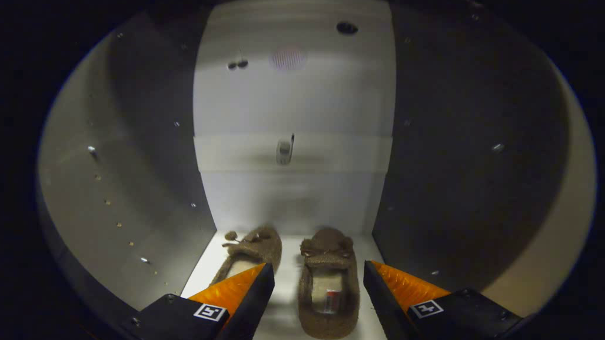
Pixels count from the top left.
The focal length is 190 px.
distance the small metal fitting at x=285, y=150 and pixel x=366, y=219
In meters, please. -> ~0.212 meters.
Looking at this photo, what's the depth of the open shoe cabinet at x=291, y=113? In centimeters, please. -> ~27.8 centimeters.
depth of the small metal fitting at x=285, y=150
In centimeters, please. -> ~30.1 centimeters.
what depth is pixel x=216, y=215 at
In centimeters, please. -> ~36.9 centimeters.
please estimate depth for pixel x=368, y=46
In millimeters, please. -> ~227 millimeters.
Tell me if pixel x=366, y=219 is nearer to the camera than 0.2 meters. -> No.
